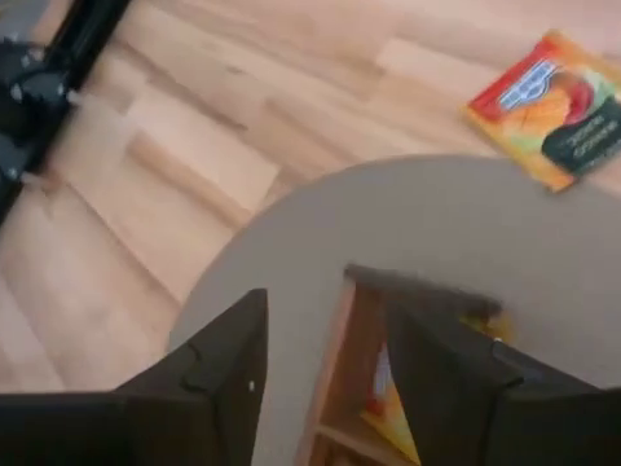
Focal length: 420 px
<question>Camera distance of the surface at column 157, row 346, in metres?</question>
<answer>approx. 0.329 metres</answer>
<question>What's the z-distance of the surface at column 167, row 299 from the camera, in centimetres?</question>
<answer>approx. 33.6 centimetres</answer>
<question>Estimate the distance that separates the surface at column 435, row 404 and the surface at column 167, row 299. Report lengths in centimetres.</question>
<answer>approx. 29.3 centimetres</answer>
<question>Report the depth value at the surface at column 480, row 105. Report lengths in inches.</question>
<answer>approx. 10.1 inches</answer>
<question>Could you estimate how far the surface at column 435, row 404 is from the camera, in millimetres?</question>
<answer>approx. 80 millimetres</answer>
